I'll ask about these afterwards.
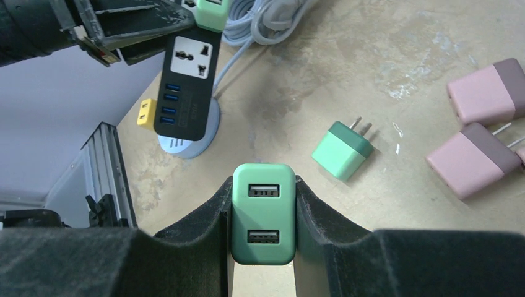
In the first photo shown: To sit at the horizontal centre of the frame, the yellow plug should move right.
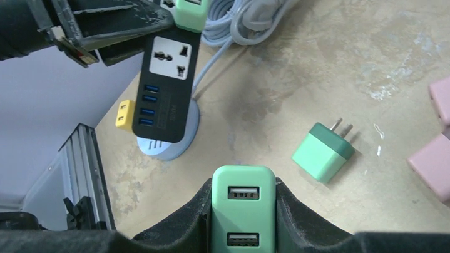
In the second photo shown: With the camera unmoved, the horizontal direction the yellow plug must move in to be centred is right.
